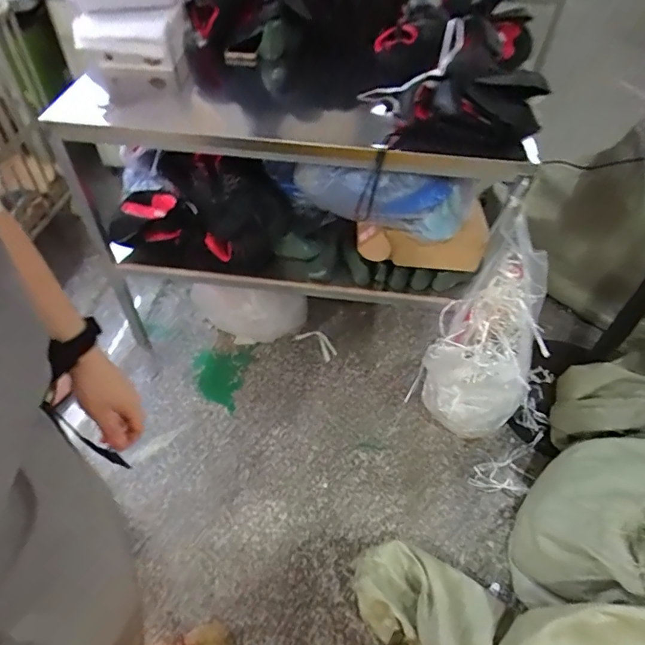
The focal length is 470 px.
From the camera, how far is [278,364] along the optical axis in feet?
4.914

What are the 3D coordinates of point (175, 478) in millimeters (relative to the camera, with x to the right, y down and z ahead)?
(-387, 411, 1250)

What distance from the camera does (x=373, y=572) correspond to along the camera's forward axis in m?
1.029

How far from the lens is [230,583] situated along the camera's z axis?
109.8 cm

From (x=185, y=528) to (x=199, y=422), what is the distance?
0.959ft

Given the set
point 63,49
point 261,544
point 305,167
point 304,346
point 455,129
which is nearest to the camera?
point 455,129

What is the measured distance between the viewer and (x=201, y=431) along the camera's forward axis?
133.2cm

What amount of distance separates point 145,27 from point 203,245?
1.664 ft

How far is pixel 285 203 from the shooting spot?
1.277 metres

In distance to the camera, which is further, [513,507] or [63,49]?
[63,49]

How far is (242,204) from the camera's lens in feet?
4.223

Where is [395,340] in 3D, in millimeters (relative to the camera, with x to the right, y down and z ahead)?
(248, 62, 1616)

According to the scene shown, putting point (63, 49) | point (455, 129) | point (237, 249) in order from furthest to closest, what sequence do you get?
point (63, 49) > point (237, 249) > point (455, 129)

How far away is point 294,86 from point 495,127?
751 millimetres

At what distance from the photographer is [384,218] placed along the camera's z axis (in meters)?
1.078

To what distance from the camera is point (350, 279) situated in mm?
1249

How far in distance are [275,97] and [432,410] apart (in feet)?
3.553

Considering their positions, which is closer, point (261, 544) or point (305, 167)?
point (305, 167)

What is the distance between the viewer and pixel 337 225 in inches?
48.72

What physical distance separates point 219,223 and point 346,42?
1.843 ft

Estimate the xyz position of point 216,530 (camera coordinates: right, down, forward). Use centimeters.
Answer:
(-26.2, 51.5, 117.5)

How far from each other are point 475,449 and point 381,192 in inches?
30.48
